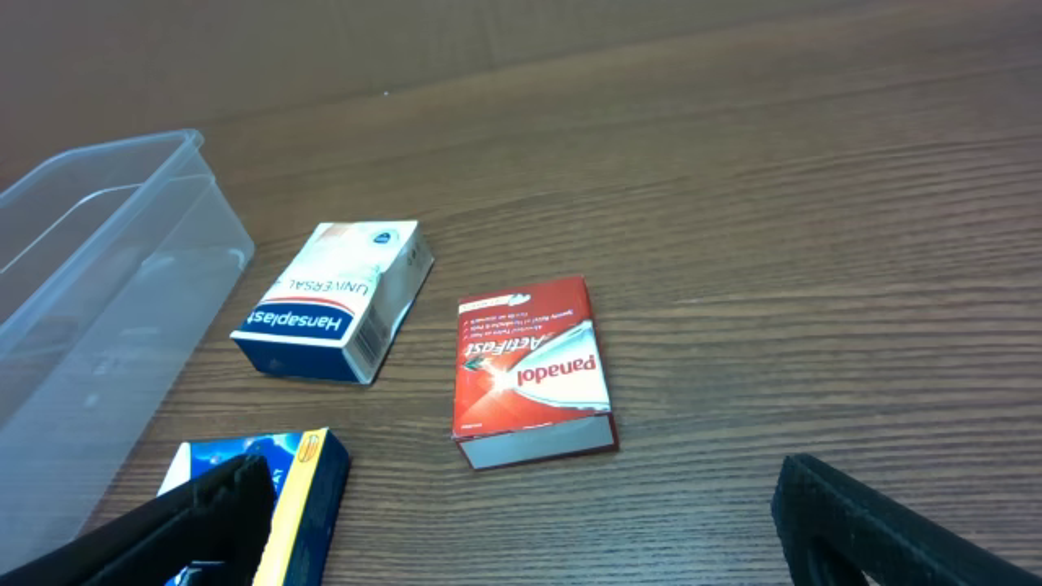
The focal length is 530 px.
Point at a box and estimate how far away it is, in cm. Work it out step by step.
Position in the image: (533, 406)
Endpoints: (457, 389), (599, 361)
Size in the image = √((599 − 457)² + (389 − 361)²) = 145 px
Real size ≈ 6.7 cm
Distance = focal length × real size / size in the image = 530 × 6.7 / 145 = 24.5 cm
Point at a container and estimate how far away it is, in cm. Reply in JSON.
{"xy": [127, 244], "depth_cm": 29.9}
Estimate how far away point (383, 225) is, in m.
0.345
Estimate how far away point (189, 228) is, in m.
0.348
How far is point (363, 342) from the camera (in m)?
0.293
